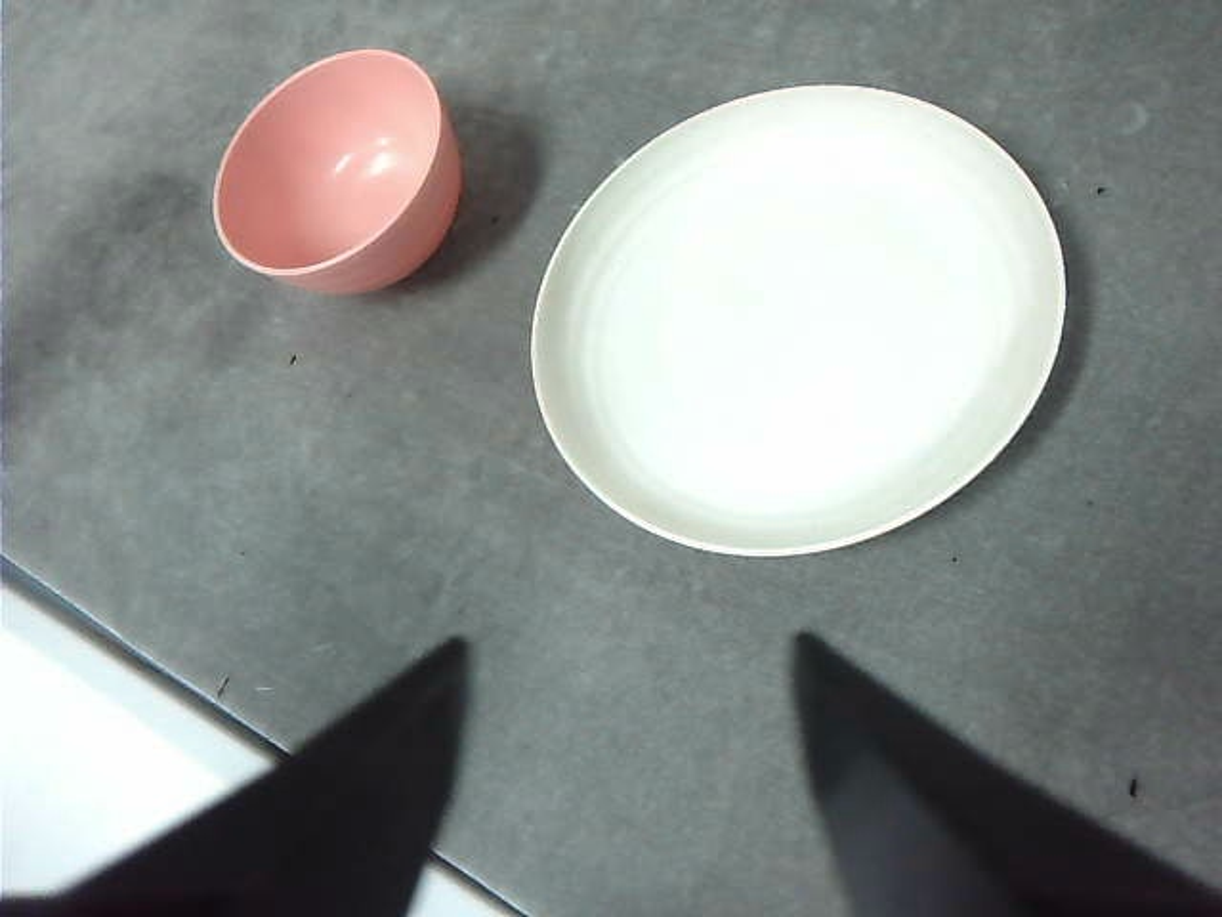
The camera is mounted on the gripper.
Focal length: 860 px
**Pick the nearer of the plate and the bowl.**
plate

**Estimate the plate's real width, not how big it looks in the image. In cm, please.**
20.2

**Estimate how far the bowl at (338,172) lies from the plate at (799,316) in the physical scene. In cm, please.**
25.6

